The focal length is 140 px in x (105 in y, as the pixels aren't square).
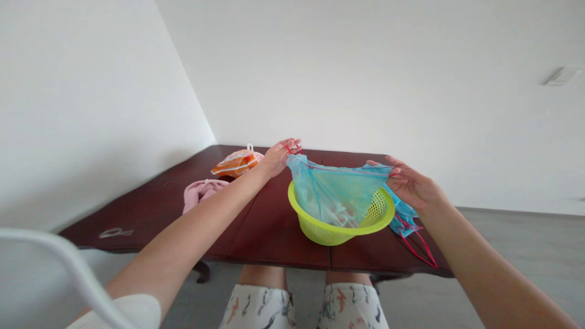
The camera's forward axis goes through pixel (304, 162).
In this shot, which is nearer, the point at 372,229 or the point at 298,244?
the point at 372,229

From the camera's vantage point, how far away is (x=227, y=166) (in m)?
0.647

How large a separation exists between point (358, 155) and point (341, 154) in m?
0.099

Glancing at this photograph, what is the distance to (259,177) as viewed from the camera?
36.6cm

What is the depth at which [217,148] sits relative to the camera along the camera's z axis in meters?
1.190

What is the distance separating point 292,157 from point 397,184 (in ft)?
0.892

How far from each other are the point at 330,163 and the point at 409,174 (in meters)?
0.609

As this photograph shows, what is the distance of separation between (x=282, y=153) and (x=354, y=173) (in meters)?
0.199

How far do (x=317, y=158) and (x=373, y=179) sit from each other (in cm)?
62.9

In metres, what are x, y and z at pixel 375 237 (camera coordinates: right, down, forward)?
(0.232, 0.328, 0.465)

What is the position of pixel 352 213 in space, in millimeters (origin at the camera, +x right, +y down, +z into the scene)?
(134, 193, 398)

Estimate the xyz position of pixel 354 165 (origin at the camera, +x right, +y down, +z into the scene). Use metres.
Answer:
(0.310, 0.027, 0.880)

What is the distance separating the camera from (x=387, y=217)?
0.301 m

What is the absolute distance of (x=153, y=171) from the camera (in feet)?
2.212

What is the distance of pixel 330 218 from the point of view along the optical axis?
37.6 centimetres

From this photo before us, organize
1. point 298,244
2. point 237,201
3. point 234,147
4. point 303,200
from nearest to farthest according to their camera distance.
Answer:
point 237,201, point 303,200, point 298,244, point 234,147

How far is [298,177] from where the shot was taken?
35.9 centimetres

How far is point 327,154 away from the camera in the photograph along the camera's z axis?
36.70 inches

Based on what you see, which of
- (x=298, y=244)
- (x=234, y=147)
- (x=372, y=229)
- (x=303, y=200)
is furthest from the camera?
(x=234, y=147)

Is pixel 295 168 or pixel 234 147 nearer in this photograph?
pixel 295 168

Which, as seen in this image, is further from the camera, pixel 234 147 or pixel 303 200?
pixel 234 147

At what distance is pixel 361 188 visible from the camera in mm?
358

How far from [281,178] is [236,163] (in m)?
0.220
